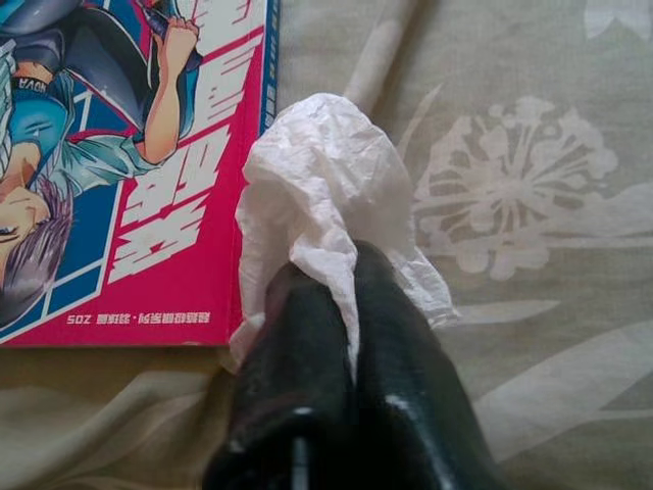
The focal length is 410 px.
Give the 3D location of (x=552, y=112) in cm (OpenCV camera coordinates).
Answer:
(7.2, -4.1, 12.9)

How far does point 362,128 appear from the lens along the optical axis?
0.401 feet

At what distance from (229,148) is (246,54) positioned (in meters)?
0.037

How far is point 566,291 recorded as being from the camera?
0.374 ft

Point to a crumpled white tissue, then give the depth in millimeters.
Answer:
(324, 180), 105 millimeters

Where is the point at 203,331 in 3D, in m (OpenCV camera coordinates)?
(-0.036, 0.026, 0.120)

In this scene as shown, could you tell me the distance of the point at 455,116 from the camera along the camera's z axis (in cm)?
13.3

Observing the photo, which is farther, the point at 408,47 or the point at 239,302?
the point at 408,47

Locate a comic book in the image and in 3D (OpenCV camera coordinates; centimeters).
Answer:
(111, 153), at (-7.6, -3.2, 14.4)

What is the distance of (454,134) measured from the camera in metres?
0.131

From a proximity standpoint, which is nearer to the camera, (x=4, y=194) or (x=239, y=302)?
(x=239, y=302)

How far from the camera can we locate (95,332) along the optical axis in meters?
0.127

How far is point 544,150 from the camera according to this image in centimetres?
12.6

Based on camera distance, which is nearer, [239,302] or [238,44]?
[239,302]

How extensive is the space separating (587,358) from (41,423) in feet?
0.559

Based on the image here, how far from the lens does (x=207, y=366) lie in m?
0.125

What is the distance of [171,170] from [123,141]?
25mm

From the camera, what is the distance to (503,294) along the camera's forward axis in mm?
114
